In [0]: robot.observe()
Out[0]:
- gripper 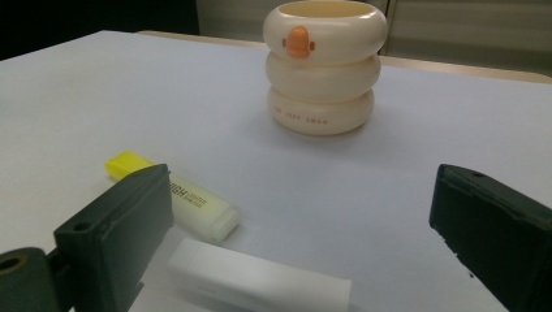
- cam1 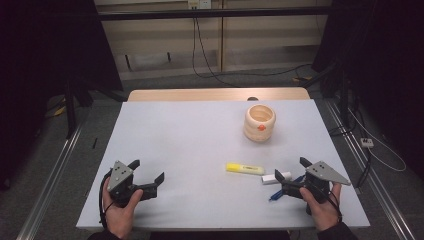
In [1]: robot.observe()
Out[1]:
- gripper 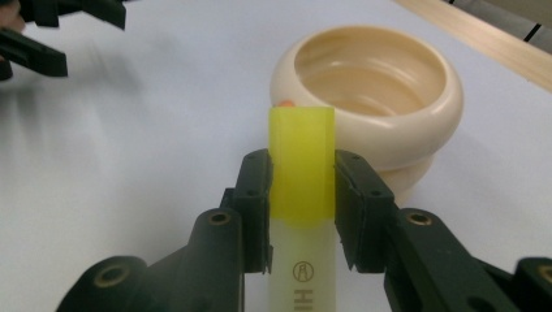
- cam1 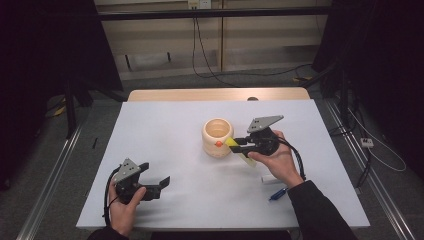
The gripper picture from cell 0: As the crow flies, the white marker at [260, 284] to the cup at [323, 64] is 0.159 m.
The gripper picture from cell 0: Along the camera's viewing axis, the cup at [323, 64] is 0.214 m out.
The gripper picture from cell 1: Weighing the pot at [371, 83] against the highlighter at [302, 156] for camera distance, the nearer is the highlighter.
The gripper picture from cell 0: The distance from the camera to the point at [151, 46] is 0.495 m.
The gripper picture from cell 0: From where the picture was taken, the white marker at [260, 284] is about 0.138 m away.
